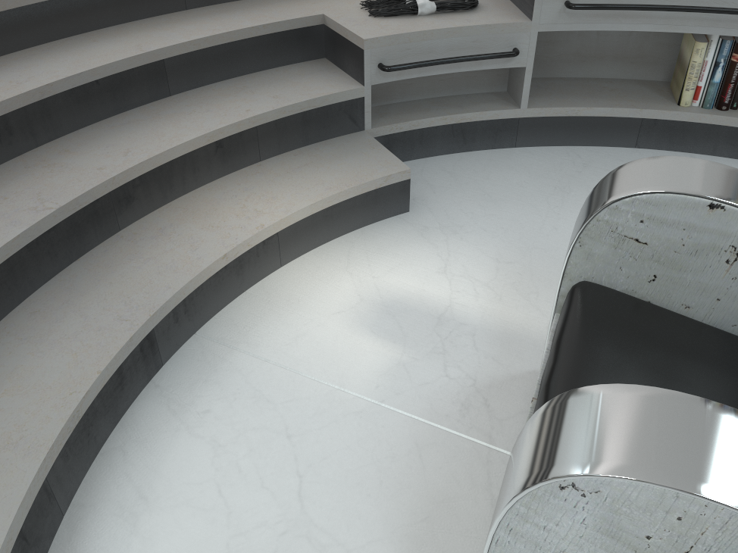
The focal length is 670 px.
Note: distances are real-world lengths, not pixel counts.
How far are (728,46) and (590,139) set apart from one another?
1.95 feet

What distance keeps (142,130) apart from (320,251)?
0.69 metres

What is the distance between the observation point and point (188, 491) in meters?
1.49

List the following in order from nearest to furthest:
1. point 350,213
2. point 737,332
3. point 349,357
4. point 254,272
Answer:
point 737,332, point 349,357, point 254,272, point 350,213

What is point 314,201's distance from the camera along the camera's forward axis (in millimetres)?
2126

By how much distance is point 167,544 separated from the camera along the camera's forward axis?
139 centimetres

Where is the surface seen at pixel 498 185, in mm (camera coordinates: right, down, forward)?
(492, -348, 2549)

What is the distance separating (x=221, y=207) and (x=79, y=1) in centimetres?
97

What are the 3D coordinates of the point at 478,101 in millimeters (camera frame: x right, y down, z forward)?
(452, -720, 2749)

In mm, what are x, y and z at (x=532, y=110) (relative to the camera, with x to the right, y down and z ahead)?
(661, -673, 2699)

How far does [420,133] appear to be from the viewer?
265 centimetres

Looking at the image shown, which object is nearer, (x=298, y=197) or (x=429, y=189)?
(x=298, y=197)

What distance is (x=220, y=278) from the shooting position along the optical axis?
1.93 metres

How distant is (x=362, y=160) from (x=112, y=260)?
91 cm

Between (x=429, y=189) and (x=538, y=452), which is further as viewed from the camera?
(x=429, y=189)

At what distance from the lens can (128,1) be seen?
8.08 ft

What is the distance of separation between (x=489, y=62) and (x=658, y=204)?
4.83 feet

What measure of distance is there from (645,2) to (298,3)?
1.33 metres

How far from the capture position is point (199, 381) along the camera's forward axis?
1.75m

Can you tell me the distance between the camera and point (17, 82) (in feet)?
6.63

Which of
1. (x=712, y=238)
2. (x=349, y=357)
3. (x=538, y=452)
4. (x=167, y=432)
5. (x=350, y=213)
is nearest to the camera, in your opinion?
(x=538, y=452)

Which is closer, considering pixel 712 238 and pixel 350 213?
pixel 712 238

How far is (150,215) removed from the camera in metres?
2.07
